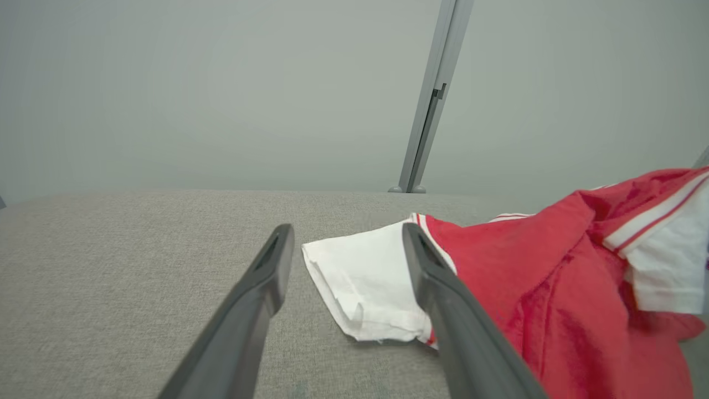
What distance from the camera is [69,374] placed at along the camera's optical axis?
150 mm

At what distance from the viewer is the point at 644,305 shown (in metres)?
0.190

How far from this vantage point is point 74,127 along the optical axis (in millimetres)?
533

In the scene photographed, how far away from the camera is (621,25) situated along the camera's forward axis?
0.595 m

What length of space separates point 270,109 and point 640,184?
59.1 cm

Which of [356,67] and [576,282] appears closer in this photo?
[576,282]

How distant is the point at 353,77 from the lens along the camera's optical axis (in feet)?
1.894

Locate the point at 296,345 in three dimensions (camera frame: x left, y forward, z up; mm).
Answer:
(39, 183, -90)

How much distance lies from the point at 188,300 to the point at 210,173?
0.506 meters

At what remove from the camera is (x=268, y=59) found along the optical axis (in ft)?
1.749

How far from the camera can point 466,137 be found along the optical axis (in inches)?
27.72

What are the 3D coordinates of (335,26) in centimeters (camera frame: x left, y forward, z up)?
(3.6, 52.2, 36.1)

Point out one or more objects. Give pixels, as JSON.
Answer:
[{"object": "garment", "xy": [365, 282]}]

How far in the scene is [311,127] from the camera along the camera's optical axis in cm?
62.0

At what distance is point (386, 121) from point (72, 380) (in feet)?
2.069

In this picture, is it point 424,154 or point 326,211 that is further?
point 424,154

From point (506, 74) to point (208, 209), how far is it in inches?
27.28

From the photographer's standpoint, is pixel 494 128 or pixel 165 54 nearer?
pixel 165 54
